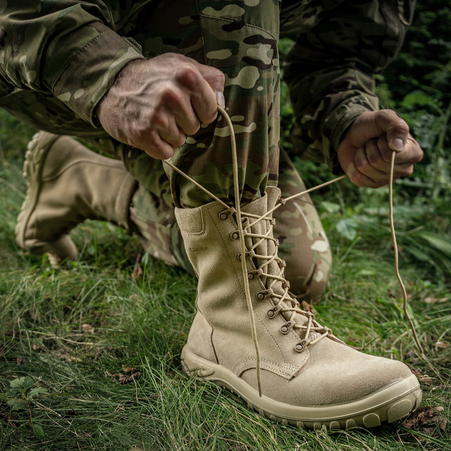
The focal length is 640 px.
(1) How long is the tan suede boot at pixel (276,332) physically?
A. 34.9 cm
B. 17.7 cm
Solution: A
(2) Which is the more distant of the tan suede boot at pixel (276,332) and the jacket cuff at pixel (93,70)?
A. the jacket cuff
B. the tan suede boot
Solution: B
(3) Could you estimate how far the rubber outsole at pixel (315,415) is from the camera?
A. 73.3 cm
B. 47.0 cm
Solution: A
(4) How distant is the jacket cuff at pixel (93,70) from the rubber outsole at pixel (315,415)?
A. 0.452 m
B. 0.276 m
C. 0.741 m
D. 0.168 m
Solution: A
